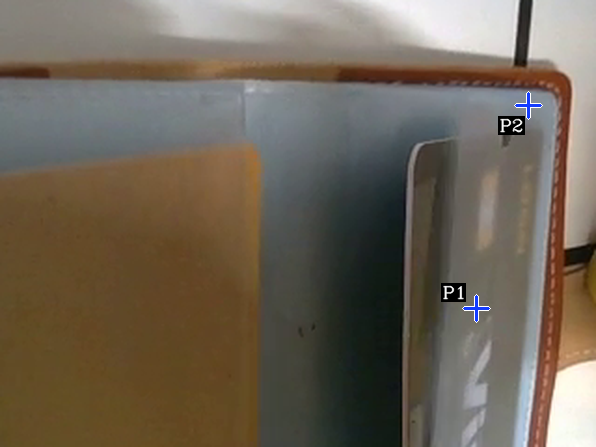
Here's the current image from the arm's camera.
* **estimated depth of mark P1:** 113 millimetres
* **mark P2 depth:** 122 millimetres
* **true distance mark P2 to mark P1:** 37 millimetres
